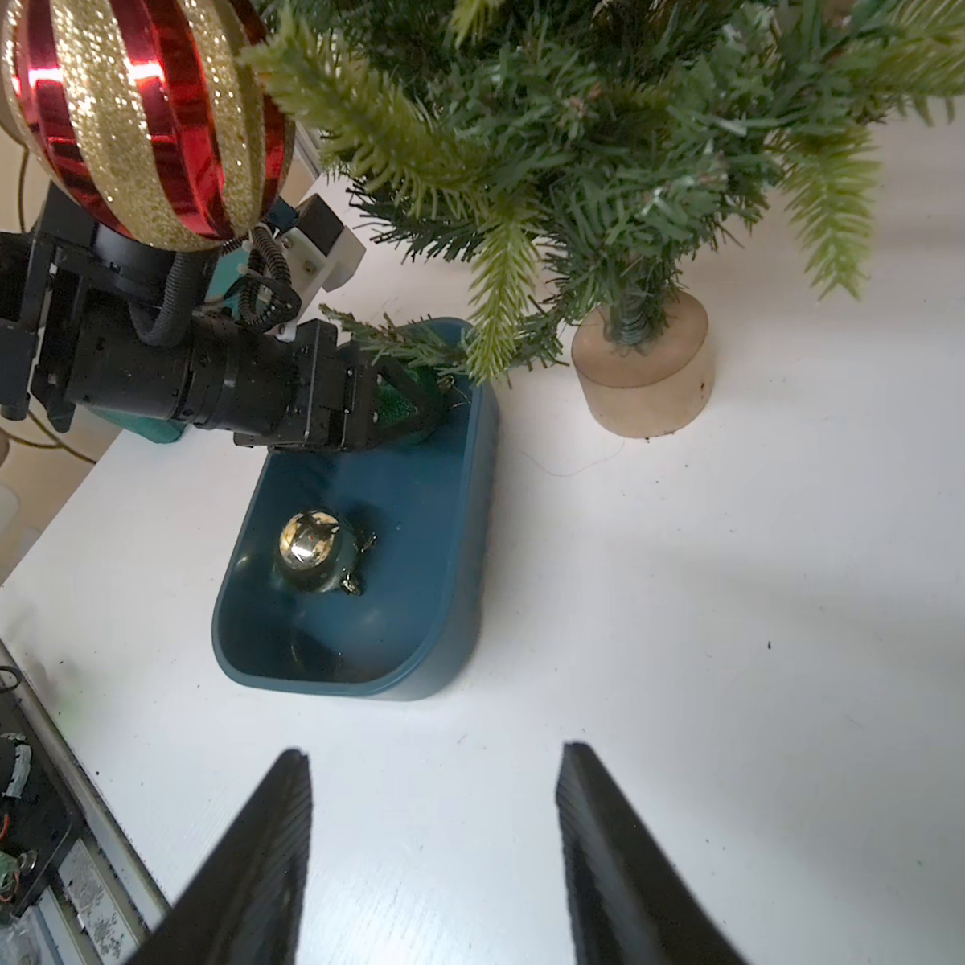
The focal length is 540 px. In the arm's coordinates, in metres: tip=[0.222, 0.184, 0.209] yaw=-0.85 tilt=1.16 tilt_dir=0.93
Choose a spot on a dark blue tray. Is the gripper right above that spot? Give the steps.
Dark blue tray: pixel (385, 641)
Going straight down, the gripper lands at: (625, 866)
Error right in the image ~ -0.125 m
Error up in the image ~ 0.115 m
Image right, in the arm's axes = (cos(yaw), sin(yaw)) = (cos(-0.85), sin(-0.85)) = (0.660, -0.751)
Image up, in the arm's axes = (-sin(yaw), cos(yaw)) = (0.751, 0.660)
Move = error right * image right + error up * image up = -0.125 * (0.660, -0.751) + 0.115 * (0.751, 0.660) = (0.004, 0.170) m
New position = tip + move = (0.222, 0.184) + (0.004, 0.170) = (0.226, 0.354) m
Length of the move = sqrt(0.004**2 + 0.170**2) = 0.170 m
Lined up (within 0.02 m)? 0.170 >= 0.02, so no
